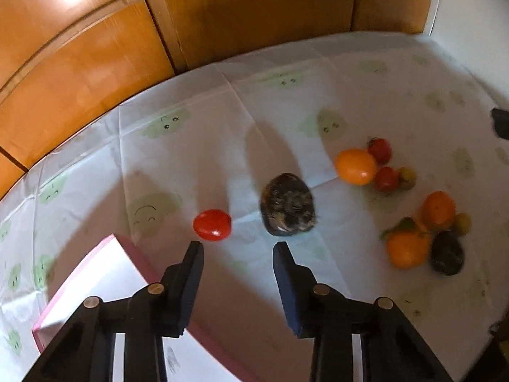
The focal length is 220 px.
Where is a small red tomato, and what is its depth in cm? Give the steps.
Position in the image: (212, 225)
Edges: (192, 225), (231, 225)
Size in the image = 231 - 192 = 39 px
True size ≈ 3.1 cm
Distance = focal length × true size / size in the image = 220 × 3.1 / 39 = 17.5 cm
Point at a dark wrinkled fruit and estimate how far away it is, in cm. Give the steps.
Position in the image: (287, 205)
Edges: (281, 174), (292, 235)
Size in the image = √((292 - 281)² + (235 - 174)²) = 62 px
True size ≈ 4.8 cm
Distance = focal length × true size / size in the image = 220 × 4.8 / 62 = 17.0 cm
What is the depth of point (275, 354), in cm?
13.4
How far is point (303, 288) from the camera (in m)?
0.076
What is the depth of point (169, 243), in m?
0.188
